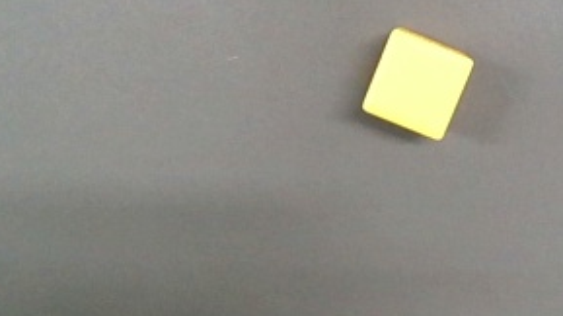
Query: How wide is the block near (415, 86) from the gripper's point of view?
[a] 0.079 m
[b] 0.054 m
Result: b
